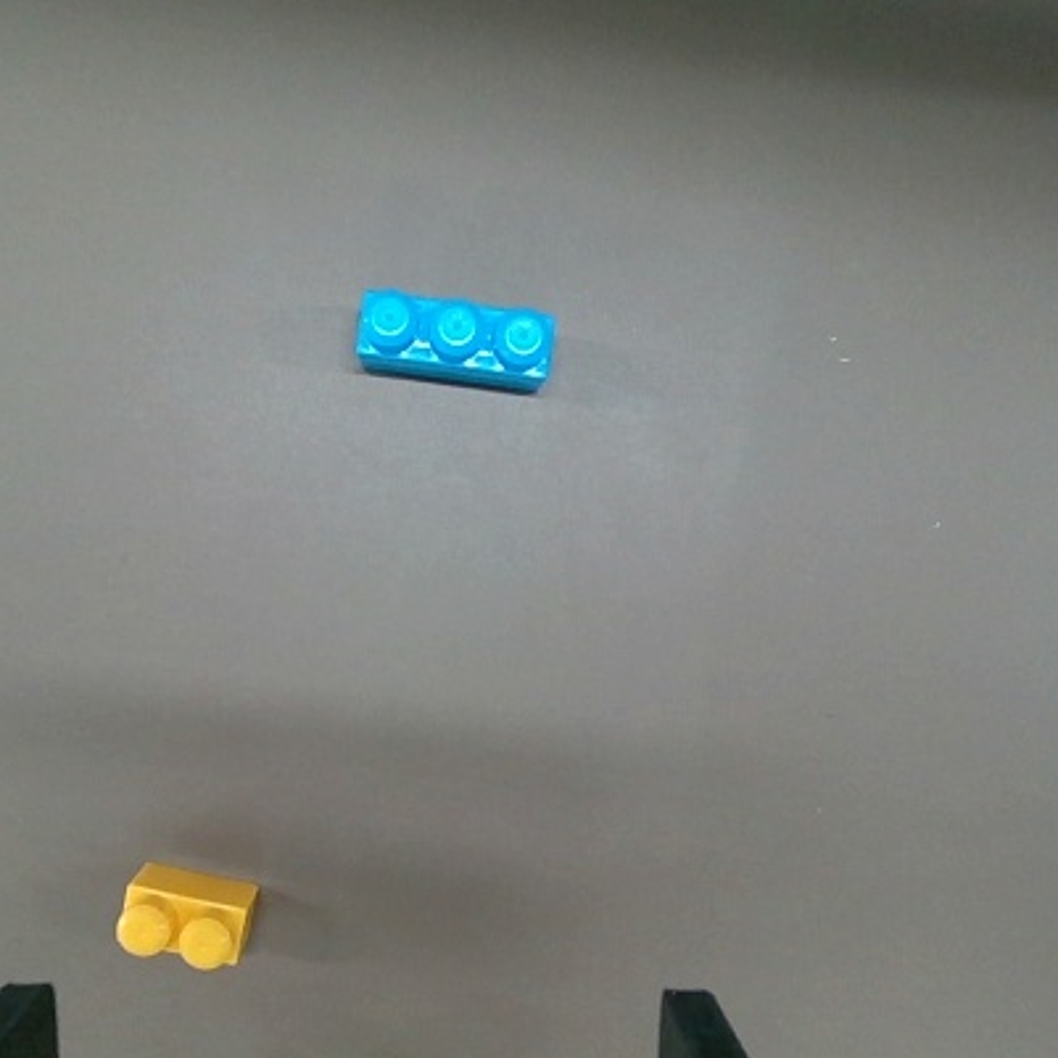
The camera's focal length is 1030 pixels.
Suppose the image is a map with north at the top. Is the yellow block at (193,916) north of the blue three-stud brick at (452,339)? no
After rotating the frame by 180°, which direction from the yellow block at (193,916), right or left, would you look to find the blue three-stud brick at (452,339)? left
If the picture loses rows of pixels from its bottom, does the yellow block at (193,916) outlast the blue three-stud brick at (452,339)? no
